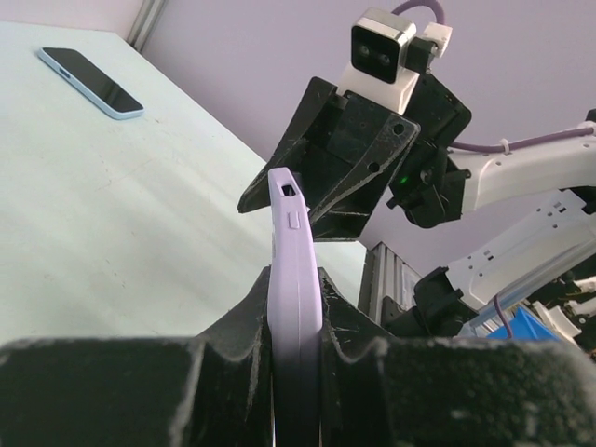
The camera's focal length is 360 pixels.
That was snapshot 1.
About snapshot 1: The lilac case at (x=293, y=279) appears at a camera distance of 9.9 cm.
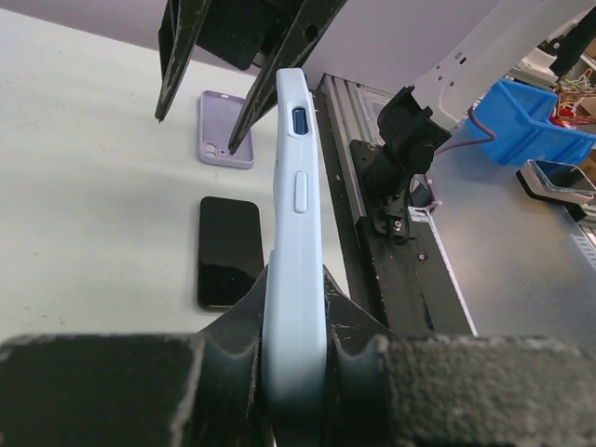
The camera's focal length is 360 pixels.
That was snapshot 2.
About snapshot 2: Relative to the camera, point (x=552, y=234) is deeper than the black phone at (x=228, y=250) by 27.3 cm.
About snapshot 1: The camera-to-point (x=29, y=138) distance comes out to 41.7 cm.
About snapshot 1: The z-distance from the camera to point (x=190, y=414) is 3.6 cm.
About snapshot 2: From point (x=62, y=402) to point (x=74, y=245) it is 38.2 cm.
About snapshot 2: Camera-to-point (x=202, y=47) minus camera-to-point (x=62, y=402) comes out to 21.7 cm.
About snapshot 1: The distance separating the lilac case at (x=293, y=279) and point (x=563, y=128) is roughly 82.5 cm.
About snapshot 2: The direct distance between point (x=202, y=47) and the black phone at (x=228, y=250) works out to 21.8 cm.
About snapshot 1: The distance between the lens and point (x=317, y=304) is 9.4 cm.
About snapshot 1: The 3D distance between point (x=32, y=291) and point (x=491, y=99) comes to 79.2 cm.
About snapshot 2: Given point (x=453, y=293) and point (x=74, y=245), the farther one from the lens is point (x=453, y=293).
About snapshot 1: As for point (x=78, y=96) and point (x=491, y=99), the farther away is point (x=491, y=99).
